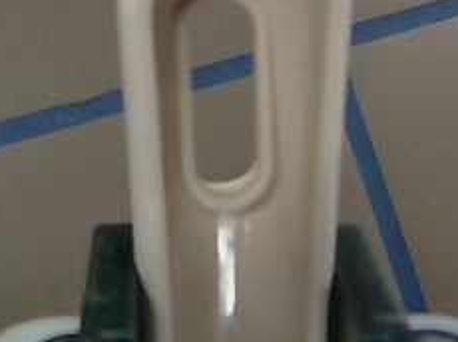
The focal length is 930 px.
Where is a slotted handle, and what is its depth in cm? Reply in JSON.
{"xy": [235, 255], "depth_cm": 14.8}
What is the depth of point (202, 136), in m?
0.394
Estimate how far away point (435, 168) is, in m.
0.410
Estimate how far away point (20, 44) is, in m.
0.388
